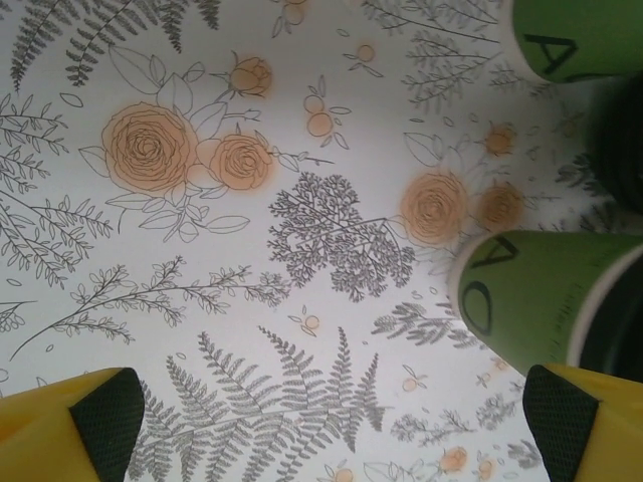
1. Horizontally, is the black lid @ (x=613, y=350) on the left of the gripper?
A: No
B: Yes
A
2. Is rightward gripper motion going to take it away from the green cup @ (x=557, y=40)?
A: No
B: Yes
A
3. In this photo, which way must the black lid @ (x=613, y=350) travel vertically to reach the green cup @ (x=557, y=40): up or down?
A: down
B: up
B
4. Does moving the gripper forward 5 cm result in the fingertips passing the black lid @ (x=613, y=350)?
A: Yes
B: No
A
